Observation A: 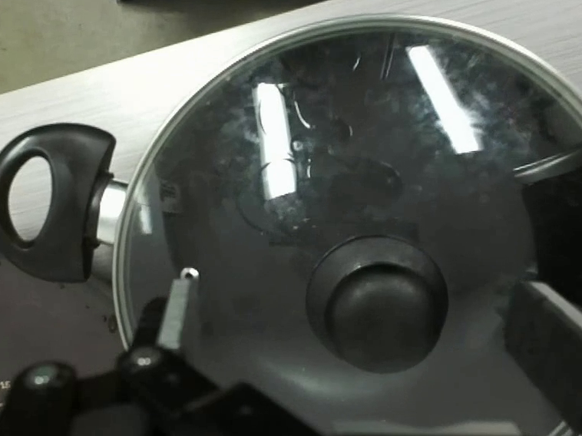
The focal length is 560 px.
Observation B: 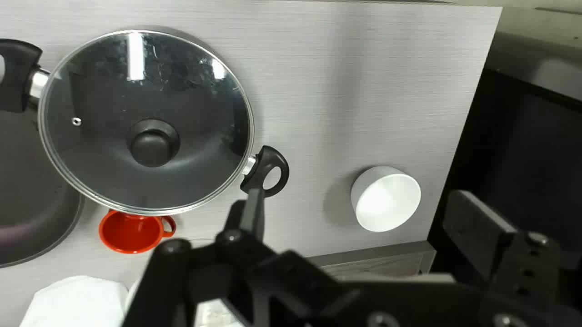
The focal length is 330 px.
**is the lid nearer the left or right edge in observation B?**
left

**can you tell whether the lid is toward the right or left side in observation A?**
right

